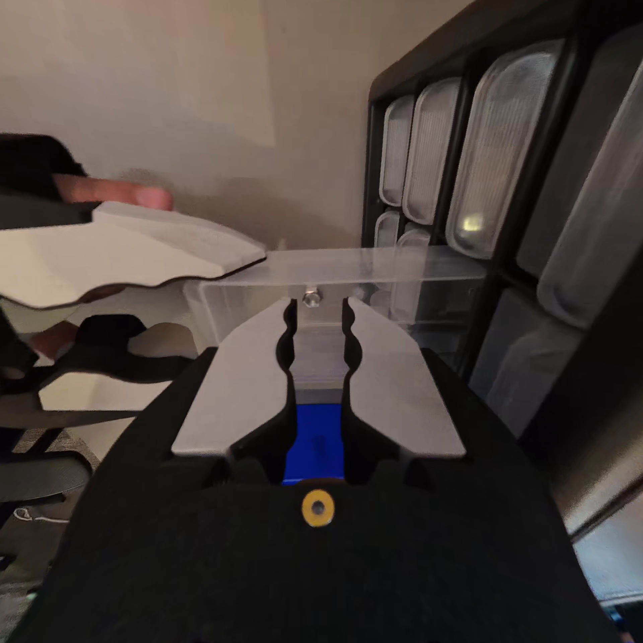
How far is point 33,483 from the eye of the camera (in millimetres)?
382

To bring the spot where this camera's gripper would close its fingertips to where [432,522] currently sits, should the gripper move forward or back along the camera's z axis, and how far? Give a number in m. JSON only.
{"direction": "back", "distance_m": 0.096}

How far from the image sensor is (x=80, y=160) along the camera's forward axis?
0.193m

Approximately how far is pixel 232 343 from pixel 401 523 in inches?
2.81

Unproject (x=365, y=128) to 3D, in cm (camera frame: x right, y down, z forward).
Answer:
(3.2, -14.2, 19.8)

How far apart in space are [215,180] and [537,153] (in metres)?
0.204

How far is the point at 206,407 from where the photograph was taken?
0.072m

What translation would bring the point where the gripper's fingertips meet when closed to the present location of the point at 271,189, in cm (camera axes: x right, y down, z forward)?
(-3.9, -9.5, 7.1)

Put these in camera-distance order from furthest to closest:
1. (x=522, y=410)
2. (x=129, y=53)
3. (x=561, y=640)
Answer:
(x=129, y=53) > (x=522, y=410) > (x=561, y=640)

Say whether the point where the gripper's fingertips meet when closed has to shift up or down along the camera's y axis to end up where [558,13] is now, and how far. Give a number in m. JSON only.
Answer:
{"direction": "up", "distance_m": 0.054}

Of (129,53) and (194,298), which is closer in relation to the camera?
(194,298)

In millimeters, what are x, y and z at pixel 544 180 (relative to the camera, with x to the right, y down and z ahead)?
(62, -39, 75)

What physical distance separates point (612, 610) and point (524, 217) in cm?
381.7

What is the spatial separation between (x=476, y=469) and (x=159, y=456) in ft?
0.231

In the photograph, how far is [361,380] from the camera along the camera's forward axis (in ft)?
0.266

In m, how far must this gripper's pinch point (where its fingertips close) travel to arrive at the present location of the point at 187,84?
0.172

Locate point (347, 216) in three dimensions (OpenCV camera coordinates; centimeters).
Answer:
(2.2, -9.0, 23.1)

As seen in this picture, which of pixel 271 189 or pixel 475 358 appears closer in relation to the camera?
pixel 475 358

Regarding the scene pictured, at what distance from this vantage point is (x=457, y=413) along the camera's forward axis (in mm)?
72

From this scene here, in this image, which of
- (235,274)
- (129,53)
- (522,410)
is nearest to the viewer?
(522,410)

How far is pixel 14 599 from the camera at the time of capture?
2.421m

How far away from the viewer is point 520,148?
0.255 feet

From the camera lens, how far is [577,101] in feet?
0.212

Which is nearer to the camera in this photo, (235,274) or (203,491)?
(203,491)

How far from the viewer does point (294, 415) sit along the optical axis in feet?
0.257

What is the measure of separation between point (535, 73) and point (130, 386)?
0.179m

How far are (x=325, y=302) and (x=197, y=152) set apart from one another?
0.155 meters
